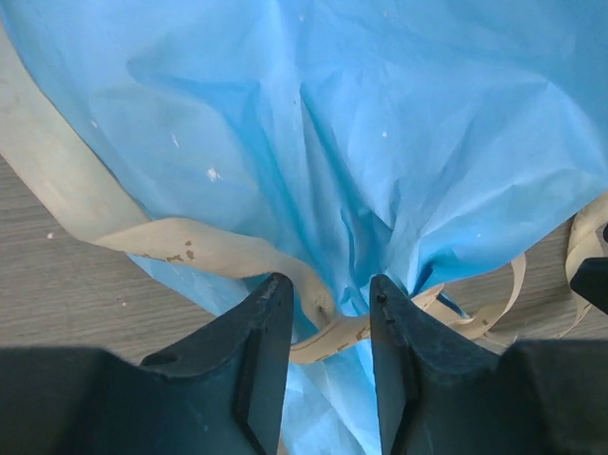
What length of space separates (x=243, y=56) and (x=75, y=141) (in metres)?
0.064

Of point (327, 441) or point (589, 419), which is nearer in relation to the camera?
point (589, 419)

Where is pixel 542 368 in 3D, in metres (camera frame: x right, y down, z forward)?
(0.019, 0.011, 0.033)

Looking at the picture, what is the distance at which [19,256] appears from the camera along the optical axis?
0.204 metres

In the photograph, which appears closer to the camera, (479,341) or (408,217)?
(408,217)

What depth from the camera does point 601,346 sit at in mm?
33

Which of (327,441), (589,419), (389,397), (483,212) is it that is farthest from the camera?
(327,441)

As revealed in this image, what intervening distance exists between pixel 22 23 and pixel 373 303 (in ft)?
0.491

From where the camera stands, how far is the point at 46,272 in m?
0.207

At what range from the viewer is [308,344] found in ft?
0.486

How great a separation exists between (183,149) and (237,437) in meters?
0.103

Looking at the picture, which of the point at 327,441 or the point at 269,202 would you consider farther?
the point at 327,441

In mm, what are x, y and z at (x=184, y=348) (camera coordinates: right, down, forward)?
(-22, 23, 81)

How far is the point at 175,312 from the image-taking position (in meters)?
0.220

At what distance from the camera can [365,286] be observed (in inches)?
6.02

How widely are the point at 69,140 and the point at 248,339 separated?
0.107 meters

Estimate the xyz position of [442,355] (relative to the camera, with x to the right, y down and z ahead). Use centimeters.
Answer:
(2.5, 2.3, 7.3)

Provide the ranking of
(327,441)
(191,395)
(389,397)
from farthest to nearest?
(327,441) > (389,397) > (191,395)

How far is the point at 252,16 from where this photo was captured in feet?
0.464

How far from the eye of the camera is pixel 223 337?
0.288 ft

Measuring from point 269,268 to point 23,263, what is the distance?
0.435ft

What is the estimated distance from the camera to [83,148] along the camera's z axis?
0.494 ft
